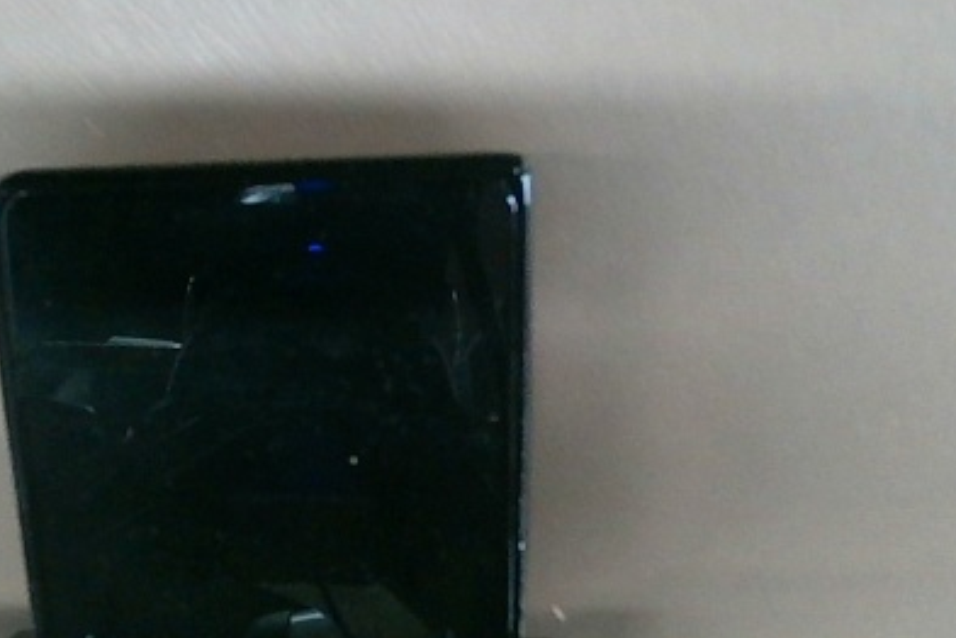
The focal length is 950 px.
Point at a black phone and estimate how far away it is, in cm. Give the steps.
Location: (261, 359)
Edges: (24, 543), (522, 528)
Apparent span = √((522 − 24)² + (543 − 528)²) = 498 px
Real span ≈ 6.8 cm
Depth = focal length × real span ÷ apparent span = 950 × 6.8 ÷ 498 = 13.0 cm
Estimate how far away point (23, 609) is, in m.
0.152
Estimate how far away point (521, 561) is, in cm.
12.9
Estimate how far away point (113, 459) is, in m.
0.125
